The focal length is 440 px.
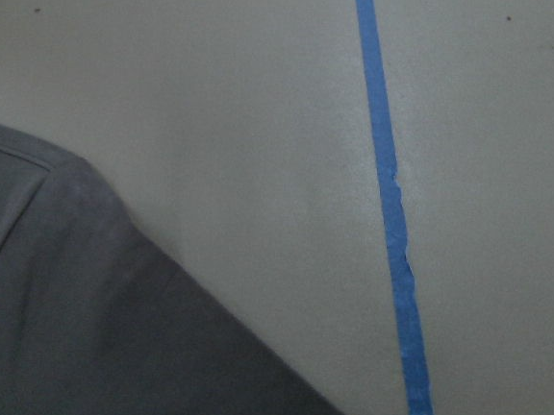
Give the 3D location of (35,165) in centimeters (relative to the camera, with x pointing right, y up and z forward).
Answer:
(-13.7, 2.4, 25.0)

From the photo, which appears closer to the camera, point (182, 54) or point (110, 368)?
point (110, 368)

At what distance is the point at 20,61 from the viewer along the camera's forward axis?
11.07 inches

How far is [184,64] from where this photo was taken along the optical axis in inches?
10.36

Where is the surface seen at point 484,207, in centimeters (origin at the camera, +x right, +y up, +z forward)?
(9.7, 0.0, 20.9)

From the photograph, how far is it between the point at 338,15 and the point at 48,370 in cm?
24.4

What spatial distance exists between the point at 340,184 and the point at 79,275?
5.46 inches

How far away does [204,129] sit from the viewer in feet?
0.802

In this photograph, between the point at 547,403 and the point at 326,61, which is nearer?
the point at 547,403

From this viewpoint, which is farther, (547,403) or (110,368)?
(110,368)

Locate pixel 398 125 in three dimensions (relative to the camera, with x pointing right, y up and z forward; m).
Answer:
(0.063, 0.043, 0.230)

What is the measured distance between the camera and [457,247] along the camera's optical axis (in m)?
0.204

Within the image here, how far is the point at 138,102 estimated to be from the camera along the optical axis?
0.845 ft

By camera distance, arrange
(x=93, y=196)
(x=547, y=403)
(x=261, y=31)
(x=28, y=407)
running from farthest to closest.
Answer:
1. (x=261, y=31)
2. (x=93, y=196)
3. (x=28, y=407)
4. (x=547, y=403)

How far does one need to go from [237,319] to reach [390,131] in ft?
0.398

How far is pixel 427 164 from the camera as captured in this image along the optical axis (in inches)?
8.67

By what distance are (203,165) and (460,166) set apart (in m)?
0.130

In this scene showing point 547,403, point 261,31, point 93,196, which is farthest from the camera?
point 261,31

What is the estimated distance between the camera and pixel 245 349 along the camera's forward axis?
199 millimetres

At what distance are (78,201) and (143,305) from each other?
0.234ft

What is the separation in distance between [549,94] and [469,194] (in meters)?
0.071

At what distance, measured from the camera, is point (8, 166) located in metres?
0.252

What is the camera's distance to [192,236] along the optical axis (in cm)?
22.2
